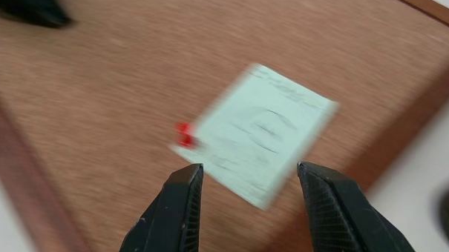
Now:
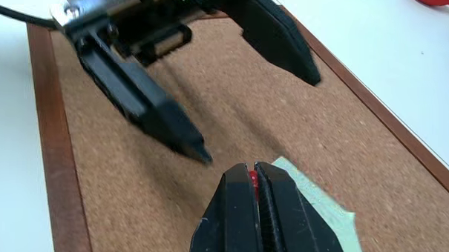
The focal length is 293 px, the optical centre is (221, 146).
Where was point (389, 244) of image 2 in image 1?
[311, 31]
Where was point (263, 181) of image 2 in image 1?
on the gripper
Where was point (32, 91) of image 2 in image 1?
out of view
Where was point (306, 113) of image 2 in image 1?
out of view
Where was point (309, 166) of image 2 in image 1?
out of view
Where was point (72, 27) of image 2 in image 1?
out of view
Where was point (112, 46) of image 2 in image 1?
out of view
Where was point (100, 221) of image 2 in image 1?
[5, 77]
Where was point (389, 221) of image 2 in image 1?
[309, 14]
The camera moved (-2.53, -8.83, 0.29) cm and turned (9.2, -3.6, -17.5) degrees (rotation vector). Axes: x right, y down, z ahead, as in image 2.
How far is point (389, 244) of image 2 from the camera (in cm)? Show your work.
In image 1: (311, 31)
Lens distortion: small
Without the rotation = (311, 31) rotated by (-9.2, 3.6, 17.5) degrees = (350, 114)
Disparity in y = 114 - 244 = -130 px
Pixels from centre = 114 - 146 = -32 px
Depth = (focal length * move down - pixels from centre * move ahead) / disparity = (293 * (-8.83) - (-32) * 0.29) / (-130) = (-2587.19 - (-9.28)) / (-130) = -2577.91 / (-130) = 19.8 cm
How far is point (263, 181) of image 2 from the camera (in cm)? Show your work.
In image 1: it moves with the camera, so can't triangulate
Depth ≈ 8.3 cm
